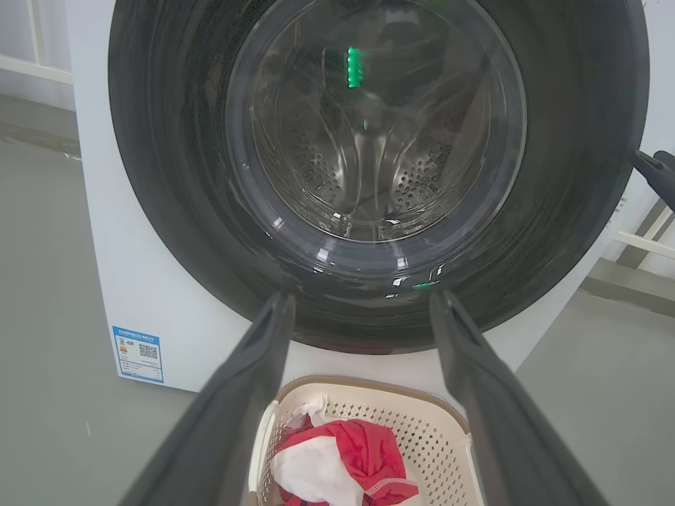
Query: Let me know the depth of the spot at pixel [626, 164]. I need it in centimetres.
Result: 30.7 cm
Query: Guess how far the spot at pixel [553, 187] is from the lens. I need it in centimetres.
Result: 35.7 cm
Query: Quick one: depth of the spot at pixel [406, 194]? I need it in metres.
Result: 0.433 m
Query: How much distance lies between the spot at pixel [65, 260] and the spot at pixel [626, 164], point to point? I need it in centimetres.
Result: 91.4 cm
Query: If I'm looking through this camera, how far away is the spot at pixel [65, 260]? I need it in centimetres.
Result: 70.3 cm
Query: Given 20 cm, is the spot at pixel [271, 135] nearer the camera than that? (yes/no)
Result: no
